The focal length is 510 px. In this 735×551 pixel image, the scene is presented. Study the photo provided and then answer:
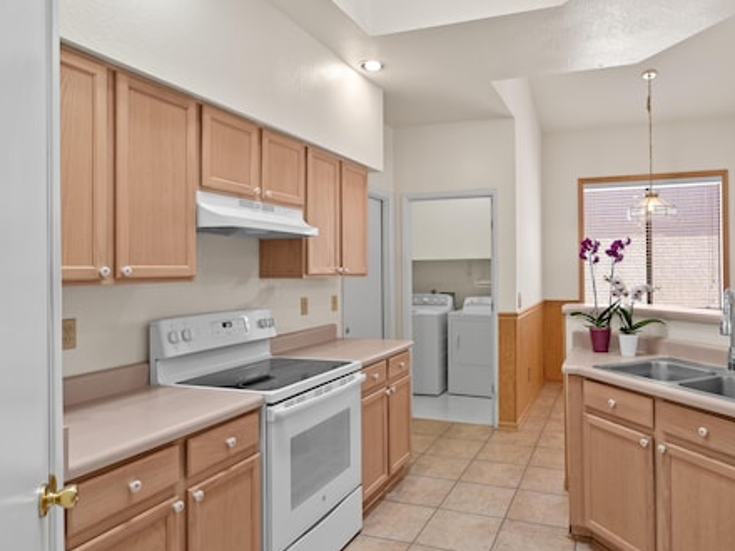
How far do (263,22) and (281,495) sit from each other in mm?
2045

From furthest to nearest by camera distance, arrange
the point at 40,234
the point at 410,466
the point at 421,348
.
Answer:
the point at 421,348 > the point at 410,466 > the point at 40,234

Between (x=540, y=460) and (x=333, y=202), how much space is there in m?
2.28

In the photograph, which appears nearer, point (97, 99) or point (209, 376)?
point (97, 99)

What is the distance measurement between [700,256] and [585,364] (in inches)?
156

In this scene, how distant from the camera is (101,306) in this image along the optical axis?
6.67 ft

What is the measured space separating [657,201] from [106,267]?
428 cm

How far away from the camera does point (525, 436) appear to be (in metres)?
3.97

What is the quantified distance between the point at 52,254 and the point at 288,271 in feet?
5.66

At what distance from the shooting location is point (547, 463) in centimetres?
340

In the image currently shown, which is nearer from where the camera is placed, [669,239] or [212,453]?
[212,453]

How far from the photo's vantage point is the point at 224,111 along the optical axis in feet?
7.37

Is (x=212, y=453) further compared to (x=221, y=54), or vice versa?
(x=221, y=54)

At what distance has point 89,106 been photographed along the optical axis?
67.7 inches

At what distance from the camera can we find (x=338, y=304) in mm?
3613

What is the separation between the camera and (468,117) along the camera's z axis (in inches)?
166

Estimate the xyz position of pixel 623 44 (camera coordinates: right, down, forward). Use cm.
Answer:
(144, -130, 268)

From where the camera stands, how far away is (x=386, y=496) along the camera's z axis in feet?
9.91

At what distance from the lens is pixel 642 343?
2642 millimetres

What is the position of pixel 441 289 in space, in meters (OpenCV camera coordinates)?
(0.92, 0.17, 6.10)

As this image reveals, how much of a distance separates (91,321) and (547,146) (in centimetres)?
525

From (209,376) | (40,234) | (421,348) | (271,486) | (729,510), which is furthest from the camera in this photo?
(421,348)

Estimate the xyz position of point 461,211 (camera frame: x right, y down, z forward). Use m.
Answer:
(1.05, -0.71, 5.49)
